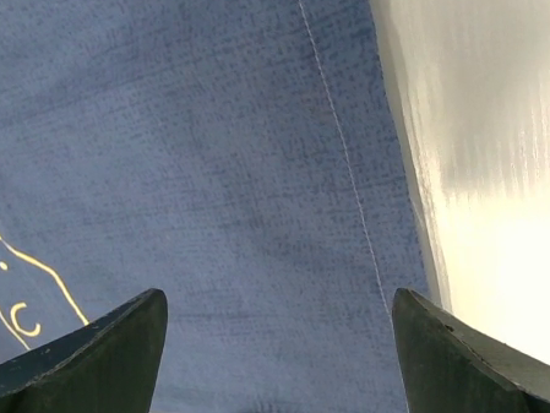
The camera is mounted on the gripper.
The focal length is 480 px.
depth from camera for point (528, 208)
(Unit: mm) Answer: Approx. 160 mm.
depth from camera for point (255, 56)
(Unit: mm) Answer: Approx. 178 mm.
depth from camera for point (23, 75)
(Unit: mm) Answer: Approx. 238 mm.
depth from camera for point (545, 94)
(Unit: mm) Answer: Approx. 143 mm.
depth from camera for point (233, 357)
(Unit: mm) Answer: Approx. 269 mm.
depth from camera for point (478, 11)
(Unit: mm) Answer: Approx. 141 mm.
